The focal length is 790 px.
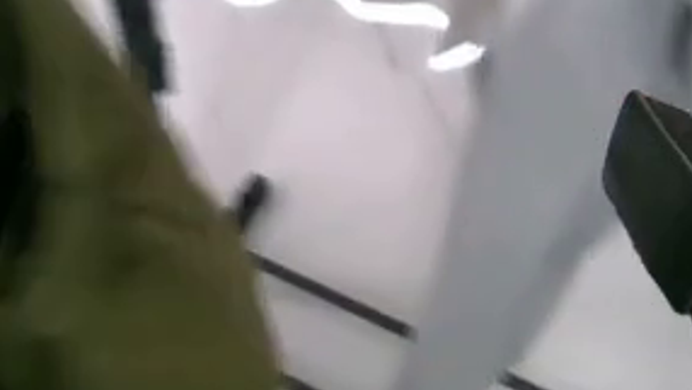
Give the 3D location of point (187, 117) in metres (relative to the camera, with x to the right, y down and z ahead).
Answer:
(-0.283, -0.137, 1.348)

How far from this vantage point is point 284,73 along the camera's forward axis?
1419mm

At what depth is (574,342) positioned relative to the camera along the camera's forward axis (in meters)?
1.196

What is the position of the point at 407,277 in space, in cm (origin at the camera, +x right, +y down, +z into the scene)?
(8.8, 12.3, 122.6)

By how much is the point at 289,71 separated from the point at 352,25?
0.168m

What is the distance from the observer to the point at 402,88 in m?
1.423

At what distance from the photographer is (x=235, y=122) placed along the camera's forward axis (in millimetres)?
1354

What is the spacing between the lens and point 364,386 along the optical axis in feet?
3.705

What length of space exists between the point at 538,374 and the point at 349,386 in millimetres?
269

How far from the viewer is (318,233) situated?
125.4cm

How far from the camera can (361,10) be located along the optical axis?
4.890 feet

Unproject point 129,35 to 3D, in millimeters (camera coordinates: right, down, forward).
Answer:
(-197, -144, 680)

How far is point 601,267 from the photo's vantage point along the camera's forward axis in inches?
49.50

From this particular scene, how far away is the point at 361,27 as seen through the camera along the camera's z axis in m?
1.497
